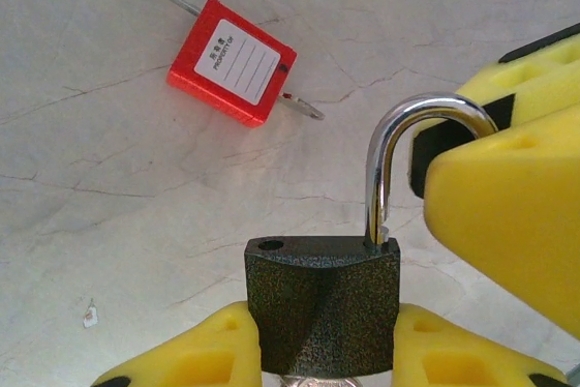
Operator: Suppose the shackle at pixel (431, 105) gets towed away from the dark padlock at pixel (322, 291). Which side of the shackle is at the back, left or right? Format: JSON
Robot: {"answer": "left"}
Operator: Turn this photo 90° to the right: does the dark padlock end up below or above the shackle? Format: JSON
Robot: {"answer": "above"}
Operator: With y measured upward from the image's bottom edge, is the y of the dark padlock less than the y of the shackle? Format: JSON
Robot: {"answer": "yes"}
